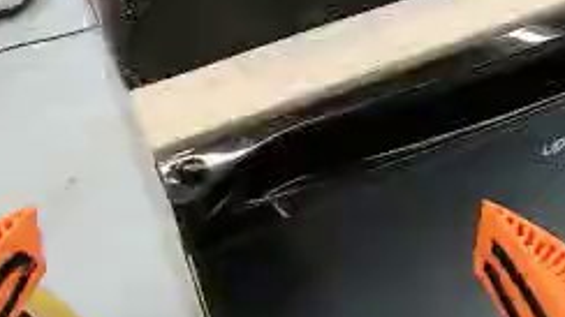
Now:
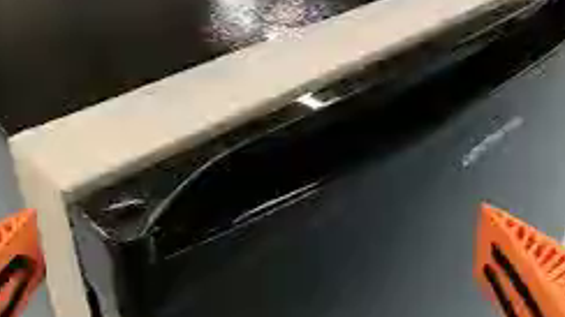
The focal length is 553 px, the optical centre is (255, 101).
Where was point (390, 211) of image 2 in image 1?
[444, 190]
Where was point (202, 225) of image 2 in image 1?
[250, 192]
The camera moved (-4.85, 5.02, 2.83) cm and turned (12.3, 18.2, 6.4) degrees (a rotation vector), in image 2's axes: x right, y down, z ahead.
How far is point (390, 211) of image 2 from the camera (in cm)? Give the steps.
Same point in image 1: (444, 190)
Lens distortion: small
With the camera's turn undone = (444, 190) rotated by (-12.3, -18.2, -6.4) degrees = (281, 297)
Shift in x = 281 - 390 = -109 px
Pixels from centre = 281 - 255 = 26 px
Depth = (focal length * move right - pixels from centre * move ahead) / shift = (553 * (-4.85) - 26 * 2.83) / (-109) = (-2682.05 - 73.58) / (-109) = -2755.63 / (-109) = 25.3 cm
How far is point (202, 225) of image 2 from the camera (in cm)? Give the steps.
Same point in image 1: (250, 192)
Lens distortion: small
With the camera's turn undone = (250, 192) rotated by (-12.3, -18.2, -6.4) degrees = (80, 341)
Shift in x = 80 - 202 = -122 px
Pixels from centre = 80 - 255 = -175 px
Depth = (focal length * move right - pixels from centre * move ahead) / shift = (553 * (-4.85) - (-175) * 2.83) / (-122) = (-2682.05 - (-495.25)) / (-122) = -2186.8 / (-122) = 17.9 cm
